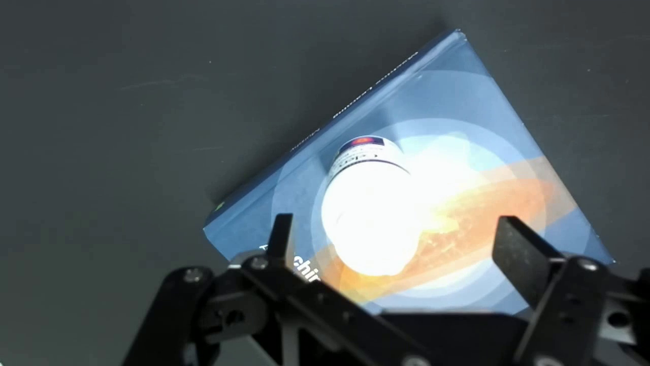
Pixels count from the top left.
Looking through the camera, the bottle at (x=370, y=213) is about 18.5 centimeters away.
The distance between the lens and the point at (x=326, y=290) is 9.5 centimeters.
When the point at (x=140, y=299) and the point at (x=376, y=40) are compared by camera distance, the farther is the point at (x=140, y=299).
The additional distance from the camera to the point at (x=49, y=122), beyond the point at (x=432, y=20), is 5.1 centimeters.
